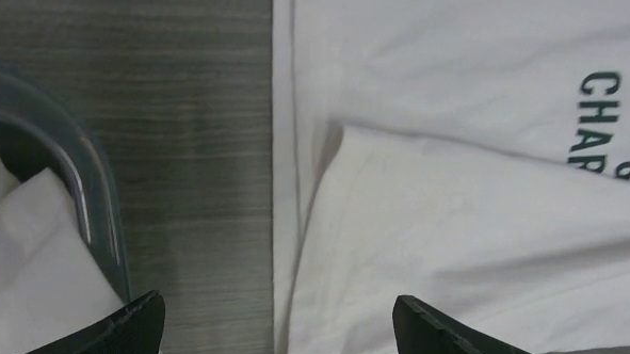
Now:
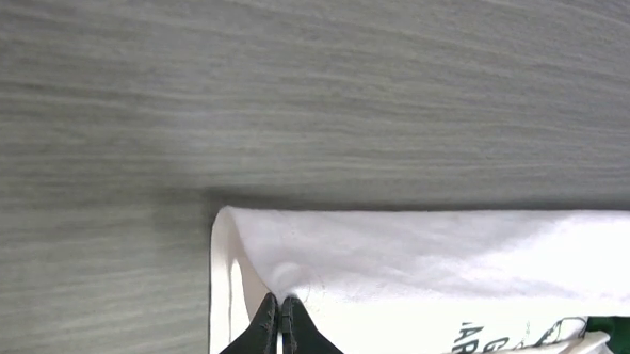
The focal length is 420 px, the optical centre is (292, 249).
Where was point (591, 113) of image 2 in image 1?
out of view
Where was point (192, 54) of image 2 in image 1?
out of view
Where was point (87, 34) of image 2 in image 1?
out of view
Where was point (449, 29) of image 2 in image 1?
out of view
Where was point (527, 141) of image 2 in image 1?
out of view
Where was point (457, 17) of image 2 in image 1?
out of view
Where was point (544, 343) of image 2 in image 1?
out of view
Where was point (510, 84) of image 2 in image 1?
out of view
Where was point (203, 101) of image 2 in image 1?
out of view
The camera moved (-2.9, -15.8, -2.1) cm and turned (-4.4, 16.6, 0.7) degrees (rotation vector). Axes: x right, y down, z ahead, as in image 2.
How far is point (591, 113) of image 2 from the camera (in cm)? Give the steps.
Same point in image 1: out of view, so can't triangulate
Depth ≈ 30.6 cm
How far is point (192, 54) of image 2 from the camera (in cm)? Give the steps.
Same point in image 1: out of view, so can't triangulate
Depth ≈ 16.6 cm
